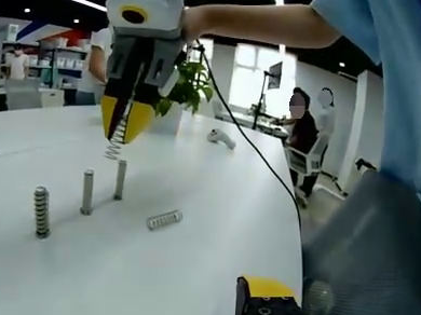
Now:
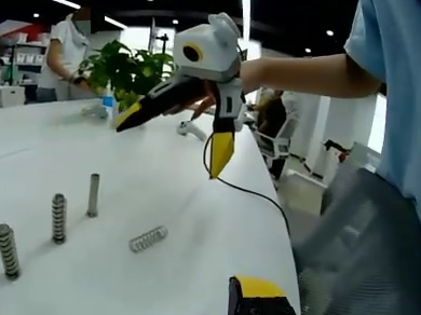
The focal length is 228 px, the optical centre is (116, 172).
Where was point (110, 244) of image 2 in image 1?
[130, 220]
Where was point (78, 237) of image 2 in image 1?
[102, 214]
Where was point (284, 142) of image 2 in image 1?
[316, 159]
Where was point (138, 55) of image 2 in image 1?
hidden
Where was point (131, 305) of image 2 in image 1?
[139, 268]
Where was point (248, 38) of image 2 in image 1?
[284, 51]
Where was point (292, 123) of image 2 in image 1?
[324, 139]
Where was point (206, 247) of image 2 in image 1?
[217, 233]
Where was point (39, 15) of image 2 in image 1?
[79, 21]
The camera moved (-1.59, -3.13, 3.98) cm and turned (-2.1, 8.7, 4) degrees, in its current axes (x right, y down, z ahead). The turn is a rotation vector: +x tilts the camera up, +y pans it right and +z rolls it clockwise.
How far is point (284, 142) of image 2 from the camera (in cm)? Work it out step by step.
In image 1: (316, 159)
Lens distortion: too large to triangulate
Estimated depth: about 235.7 cm
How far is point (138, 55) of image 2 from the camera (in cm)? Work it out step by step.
In image 1: hidden, so can't triangulate
Estimated depth: about 75.1 cm
